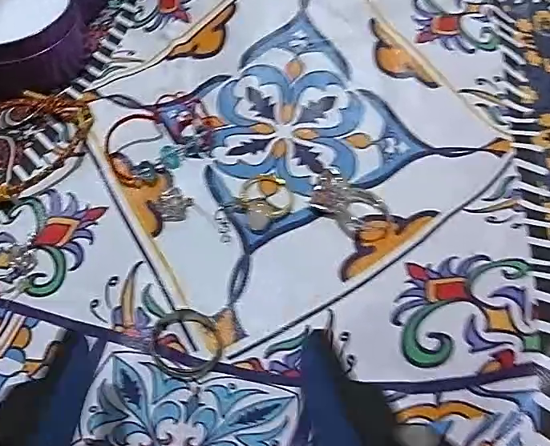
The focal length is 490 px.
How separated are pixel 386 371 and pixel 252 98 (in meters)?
0.127

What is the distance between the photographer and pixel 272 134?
20.0 cm

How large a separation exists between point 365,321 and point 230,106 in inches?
4.28

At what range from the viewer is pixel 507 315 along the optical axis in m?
0.125

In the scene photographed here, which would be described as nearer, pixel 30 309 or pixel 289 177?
pixel 30 309

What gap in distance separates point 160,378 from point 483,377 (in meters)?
0.091

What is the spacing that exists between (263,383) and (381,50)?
0.151m

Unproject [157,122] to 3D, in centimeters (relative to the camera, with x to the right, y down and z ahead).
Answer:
(-4.8, -4.2, 20.0)

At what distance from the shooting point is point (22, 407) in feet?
0.266

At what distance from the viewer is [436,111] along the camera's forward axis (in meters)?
0.199

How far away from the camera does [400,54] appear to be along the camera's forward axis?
0.209 metres

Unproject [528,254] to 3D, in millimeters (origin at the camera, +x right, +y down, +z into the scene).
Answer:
(80, 10, 140)

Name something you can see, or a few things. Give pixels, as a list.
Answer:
- silver ring [188,340]

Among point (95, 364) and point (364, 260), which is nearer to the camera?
point (95, 364)

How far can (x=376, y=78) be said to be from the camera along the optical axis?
0.206 meters

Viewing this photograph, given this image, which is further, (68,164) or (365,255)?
(68,164)

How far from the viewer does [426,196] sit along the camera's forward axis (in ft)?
0.585

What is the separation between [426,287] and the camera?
0.151 metres
